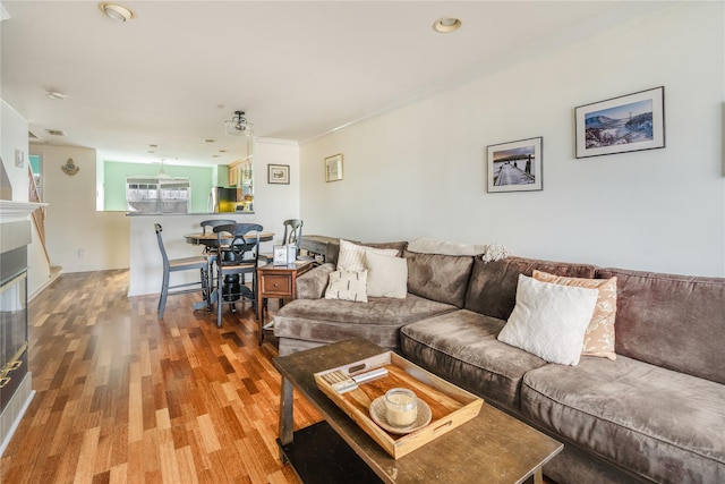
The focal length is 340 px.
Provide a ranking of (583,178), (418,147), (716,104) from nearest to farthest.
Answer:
(716,104) < (583,178) < (418,147)

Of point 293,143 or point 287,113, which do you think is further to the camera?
point 293,143

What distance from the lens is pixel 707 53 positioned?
173 centimetres

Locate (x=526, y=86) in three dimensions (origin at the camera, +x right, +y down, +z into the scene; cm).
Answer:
(120, -113, 251)

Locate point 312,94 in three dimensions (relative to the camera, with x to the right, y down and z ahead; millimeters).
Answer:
(-499, -1459, 3402)

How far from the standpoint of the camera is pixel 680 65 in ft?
5.94

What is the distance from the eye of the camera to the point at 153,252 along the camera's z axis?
4.80 m

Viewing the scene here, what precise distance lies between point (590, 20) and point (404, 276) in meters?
2.04

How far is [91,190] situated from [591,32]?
25.0 feet

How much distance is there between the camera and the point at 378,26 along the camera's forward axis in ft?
7.03

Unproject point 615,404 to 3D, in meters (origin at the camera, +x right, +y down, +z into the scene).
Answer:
(0.92, 0.59, 1.24)

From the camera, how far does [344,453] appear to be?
57.5 inches

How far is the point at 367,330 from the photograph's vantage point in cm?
234

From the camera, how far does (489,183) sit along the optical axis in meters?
2.76

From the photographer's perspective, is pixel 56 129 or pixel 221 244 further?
pixel 56 129

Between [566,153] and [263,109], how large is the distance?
308cm

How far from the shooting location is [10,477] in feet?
4.81

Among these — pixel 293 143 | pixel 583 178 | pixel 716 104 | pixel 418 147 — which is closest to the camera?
pixel 716 104

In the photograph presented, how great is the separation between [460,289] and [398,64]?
1.79 m

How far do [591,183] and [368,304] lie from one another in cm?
168

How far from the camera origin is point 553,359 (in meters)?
1.61

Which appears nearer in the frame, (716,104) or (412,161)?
(716,104)

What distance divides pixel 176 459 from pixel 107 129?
4919mm
